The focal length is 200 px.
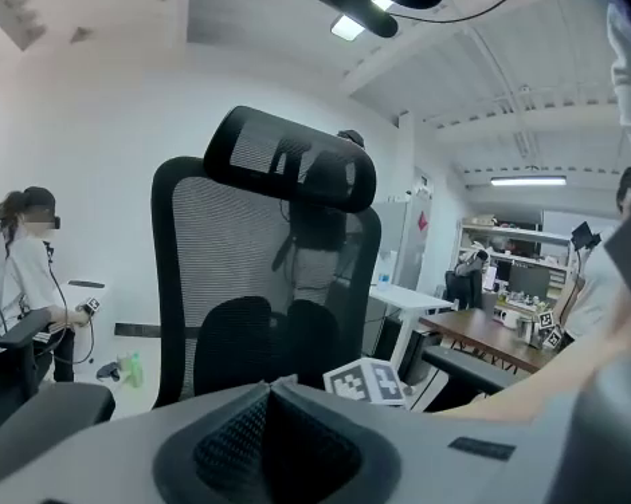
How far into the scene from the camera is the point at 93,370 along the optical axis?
98.2 cm

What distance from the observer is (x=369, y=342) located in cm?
234.8

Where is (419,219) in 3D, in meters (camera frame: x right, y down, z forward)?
(1.579, -0.519, 3.041)

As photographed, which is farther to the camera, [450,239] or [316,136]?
[450,239]

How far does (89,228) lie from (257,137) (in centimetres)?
207.5

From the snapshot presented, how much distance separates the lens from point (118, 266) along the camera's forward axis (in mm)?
1399

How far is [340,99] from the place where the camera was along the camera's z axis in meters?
2.517

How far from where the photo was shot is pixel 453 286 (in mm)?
3034

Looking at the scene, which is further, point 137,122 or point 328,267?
point 137,122

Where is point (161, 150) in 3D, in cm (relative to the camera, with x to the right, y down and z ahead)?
(-142.1, -105.6, 154.6)

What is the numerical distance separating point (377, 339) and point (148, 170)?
308.0cm

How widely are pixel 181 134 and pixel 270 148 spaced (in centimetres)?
182.1

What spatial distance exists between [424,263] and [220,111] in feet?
11.612

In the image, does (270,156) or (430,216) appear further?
(430,216)

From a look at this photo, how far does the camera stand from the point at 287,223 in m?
0.611

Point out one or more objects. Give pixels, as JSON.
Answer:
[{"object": "seated person", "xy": [16, 290]}]

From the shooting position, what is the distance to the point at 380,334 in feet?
7.452

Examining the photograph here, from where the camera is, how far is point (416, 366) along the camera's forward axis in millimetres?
1840
